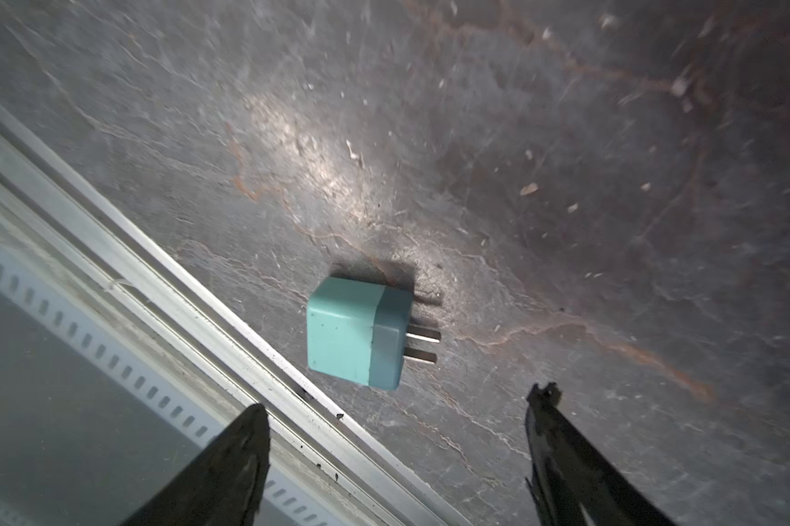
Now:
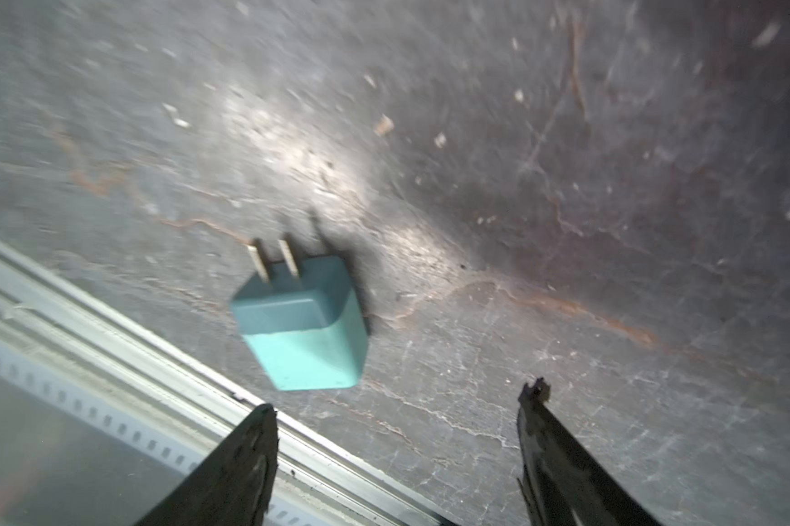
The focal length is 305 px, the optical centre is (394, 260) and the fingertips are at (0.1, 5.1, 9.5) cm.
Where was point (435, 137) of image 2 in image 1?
[569, 205]
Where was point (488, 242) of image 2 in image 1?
[589, 293]
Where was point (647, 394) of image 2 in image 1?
[694, 441]
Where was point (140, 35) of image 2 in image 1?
[343, 84]
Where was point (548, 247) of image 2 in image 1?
[639, 304]
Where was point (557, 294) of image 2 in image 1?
[636, 344]
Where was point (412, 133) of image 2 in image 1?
[551, 199]
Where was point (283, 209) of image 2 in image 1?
[418, 238]
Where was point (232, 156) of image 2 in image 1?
[389, 189]
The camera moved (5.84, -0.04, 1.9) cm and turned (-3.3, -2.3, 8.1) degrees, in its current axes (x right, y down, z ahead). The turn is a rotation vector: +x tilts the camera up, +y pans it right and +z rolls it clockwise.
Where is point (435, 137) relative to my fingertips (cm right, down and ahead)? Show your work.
In image 1: (569, 205)
Lens distortion: small
Corrected for the turn = (569, 205) rotated by (3.3, 2.3, -8.1) degrees = (577, 159)
Disparity in x = 577 − 435 = 142 px
Pixels from centre = 577 − 394 = 183 px
Depth = (focal length × move right − pixels from centre × move ahead) ÷ disparity = (305 × 5.84 − 183 × 1.9) ÷ 142 = (1781.2 − 347.7) ÷ 142 = 1433.5 ÷ 142 = 10.1 cm
Right of the camera ≈ 1.4 cm
Down from the camera ≈ -3.8 cm
Offset = (right, down, depth) − fingertips = (1.4, -3.8, 10.1) − (0.1, 5.1, 9.5) = (1.3, -8.9, 0.6) cm
Would closing now pinch that exact spot? no
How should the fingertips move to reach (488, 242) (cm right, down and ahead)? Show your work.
In image 1: (589, 293)
Lens distortion: small
Corrected for the turn = (589, 293) rotated by (3.3, 2.3, -8.1) degrees = (608, 247)
Disparity in x = 608 − 488 = 120 px
Pixels from centre = 608 − 394 = 214 px
Depth = (focal length × move right − pixels from centre × move ahead) ÷ disparity = (305 × 5.84 − 214 × 1.9) ÷ 120 = (1781.2 − 406.6) ÷ 120 = 1374.6 ÷ 120 = 11.5 cm
Right of the camera = (x − centre x) × depth ÷ focal length = (488 − 394) × 11.5 ÷ 305 = 3.5 cm
Down from the camera = (y − centre y) × depth ÷ focal length = (242 − 260) × 11.5 ÷ 305 = -0.7 cm
Offset = (right, down, depth) − fingertips = (3.5, -0.7, 11.5) − (0.1, 5.1, 9.5) = (3.4, -5.8, 2.0) cm
Would closing now pinch that exact spot? no
